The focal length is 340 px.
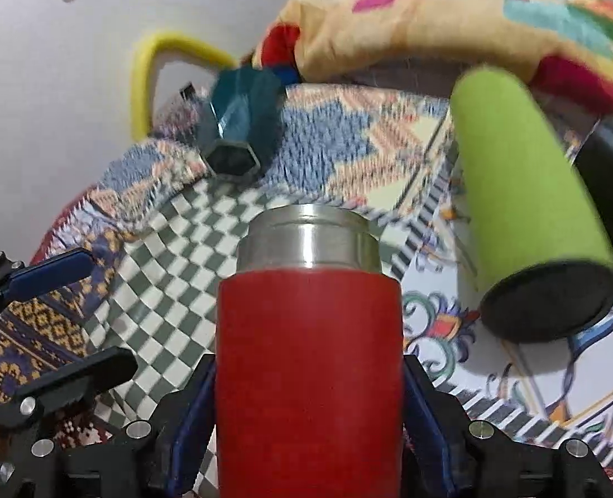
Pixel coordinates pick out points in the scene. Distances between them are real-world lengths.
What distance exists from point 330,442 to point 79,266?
0.164 metres

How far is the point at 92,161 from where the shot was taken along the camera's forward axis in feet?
3.355

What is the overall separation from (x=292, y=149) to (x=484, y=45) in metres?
0.314

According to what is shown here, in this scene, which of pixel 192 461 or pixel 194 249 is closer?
pixel 192 461

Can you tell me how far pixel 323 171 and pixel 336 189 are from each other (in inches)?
1.00

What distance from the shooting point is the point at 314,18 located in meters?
0.575

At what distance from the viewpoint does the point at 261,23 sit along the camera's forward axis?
4.506ft

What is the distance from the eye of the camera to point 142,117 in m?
1.093

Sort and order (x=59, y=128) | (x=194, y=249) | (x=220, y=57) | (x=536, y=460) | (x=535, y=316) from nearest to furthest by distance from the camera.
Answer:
1. (x=536, y=460)
2. (x=535, y=316)
3. (x=194, y=249)
4. (x=59, y=128)
5. (x=220, y=57)

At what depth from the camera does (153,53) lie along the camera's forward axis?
1.020 metres

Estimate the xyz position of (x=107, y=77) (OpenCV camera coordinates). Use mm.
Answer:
(-681, -609, 943)

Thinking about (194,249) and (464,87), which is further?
(194,249)

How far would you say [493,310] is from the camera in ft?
0.399

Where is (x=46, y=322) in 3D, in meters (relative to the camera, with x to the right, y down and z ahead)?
(-0.222, 0.057, 0.228)

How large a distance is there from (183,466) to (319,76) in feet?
2.139

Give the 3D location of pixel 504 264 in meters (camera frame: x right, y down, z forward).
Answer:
(0.072, 0.005, 0.111)

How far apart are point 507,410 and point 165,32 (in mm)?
1427

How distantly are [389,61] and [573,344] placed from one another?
46.8 cm

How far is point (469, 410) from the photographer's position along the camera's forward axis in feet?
0.420

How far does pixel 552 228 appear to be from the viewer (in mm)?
102

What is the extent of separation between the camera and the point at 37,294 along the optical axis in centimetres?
14.7

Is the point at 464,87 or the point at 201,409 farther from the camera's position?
the point at 464,87

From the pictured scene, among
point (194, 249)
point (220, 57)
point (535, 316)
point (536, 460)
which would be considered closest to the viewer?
point (536, 460)
